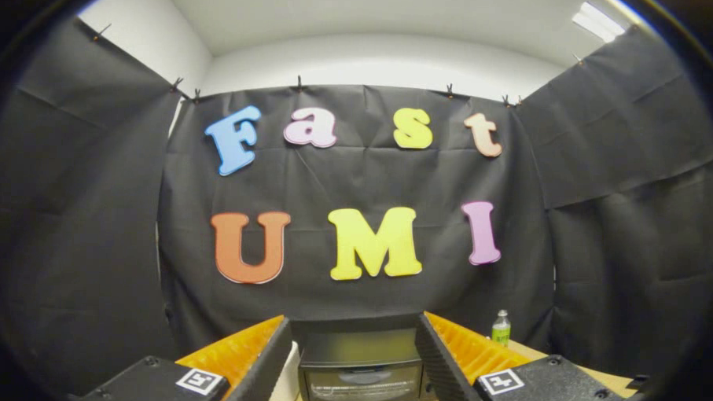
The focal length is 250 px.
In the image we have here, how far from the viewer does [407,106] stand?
118.3 cm

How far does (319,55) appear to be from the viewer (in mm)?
1594

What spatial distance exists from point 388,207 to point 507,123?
36.40 inches

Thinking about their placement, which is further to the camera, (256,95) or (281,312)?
(256,95)

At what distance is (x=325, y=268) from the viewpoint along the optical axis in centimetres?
87.9

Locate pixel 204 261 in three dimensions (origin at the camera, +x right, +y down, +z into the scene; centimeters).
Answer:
(-58.1, 25.5, 81.1)

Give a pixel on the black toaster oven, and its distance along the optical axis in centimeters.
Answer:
(362, 372), 40.9 centimeters

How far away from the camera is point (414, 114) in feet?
3.811

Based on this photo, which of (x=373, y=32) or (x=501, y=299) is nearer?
(x=501, y=299)

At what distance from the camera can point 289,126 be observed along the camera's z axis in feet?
3.434

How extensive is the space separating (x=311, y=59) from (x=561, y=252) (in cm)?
210.6

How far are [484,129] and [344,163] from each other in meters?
0.785

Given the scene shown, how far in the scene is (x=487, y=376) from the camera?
0.195 ft

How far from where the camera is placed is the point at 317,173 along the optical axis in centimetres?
100.3

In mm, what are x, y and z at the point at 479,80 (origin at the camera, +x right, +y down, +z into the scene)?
(890, -1027, 1481)

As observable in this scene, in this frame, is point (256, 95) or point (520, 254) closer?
point (520, 254)

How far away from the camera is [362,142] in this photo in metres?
1.076

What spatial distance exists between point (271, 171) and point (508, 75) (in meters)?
1.989
